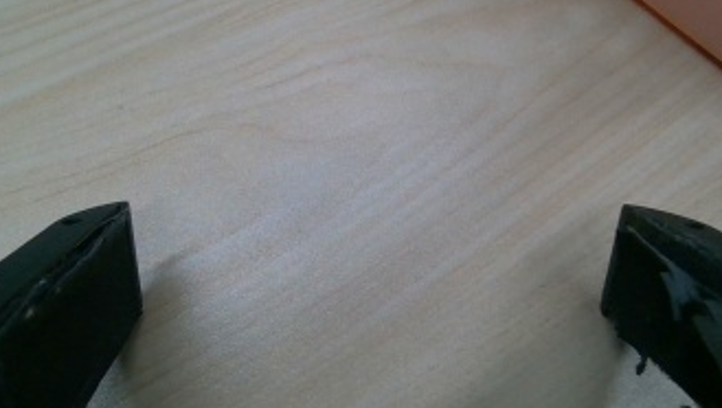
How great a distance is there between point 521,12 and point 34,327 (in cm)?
17.8

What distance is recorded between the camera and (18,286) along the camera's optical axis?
2.42 inches

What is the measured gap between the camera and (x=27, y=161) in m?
0.136

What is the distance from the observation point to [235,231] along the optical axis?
0.135 m

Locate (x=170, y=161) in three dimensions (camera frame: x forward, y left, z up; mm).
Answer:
(141, 58, 13)

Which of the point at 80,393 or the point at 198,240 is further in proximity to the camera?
the point at 198,240

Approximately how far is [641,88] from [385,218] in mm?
104

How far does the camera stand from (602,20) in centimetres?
18.0

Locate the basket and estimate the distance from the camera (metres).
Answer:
[698,9], 0.170 metres

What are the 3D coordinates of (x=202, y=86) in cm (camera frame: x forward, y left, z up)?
(15.2, 5.2, 3.8)

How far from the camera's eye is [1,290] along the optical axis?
2.37 inches

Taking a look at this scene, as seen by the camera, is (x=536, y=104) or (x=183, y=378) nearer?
(x=183, y=378)

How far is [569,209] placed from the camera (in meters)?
0.149

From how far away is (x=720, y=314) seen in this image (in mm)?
78

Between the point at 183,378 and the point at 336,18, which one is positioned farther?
the point at 336,18

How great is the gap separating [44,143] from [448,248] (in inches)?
4.95

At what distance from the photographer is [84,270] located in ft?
0.239
